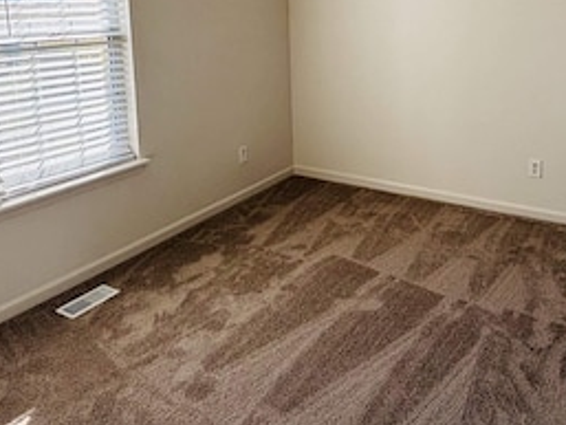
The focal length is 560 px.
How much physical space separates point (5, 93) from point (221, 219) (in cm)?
165

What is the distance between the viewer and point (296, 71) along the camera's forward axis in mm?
4401

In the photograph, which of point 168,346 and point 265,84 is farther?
point 265,84

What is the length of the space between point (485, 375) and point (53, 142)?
2.32 meters

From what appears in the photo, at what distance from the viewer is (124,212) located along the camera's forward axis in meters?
3.39

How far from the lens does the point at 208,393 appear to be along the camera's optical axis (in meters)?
2.40

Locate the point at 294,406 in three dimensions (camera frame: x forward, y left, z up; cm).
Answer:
(230, -6, -68)

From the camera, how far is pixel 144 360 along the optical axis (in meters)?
2.61

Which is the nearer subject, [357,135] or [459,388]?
[459,388]

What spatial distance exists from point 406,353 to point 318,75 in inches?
96.4

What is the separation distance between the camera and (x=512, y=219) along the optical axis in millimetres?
3687

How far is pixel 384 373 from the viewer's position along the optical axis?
2423 millimetres

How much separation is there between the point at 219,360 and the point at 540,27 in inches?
103

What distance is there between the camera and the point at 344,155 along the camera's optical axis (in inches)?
174

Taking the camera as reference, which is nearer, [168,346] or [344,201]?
[168,346]

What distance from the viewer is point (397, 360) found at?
249 centimetres

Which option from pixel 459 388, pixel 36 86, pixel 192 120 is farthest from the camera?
pixel 192 120

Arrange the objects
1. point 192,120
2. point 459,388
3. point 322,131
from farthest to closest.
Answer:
point 322,131 > point 192,120 > point 459,388

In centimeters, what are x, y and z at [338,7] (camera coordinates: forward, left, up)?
(398, -42, 156)

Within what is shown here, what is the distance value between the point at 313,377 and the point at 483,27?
7.88ft

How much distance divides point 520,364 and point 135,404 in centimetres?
152

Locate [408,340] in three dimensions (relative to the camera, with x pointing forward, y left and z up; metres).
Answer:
(2.60, -0.57, -0.53)

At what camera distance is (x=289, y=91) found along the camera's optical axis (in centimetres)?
446
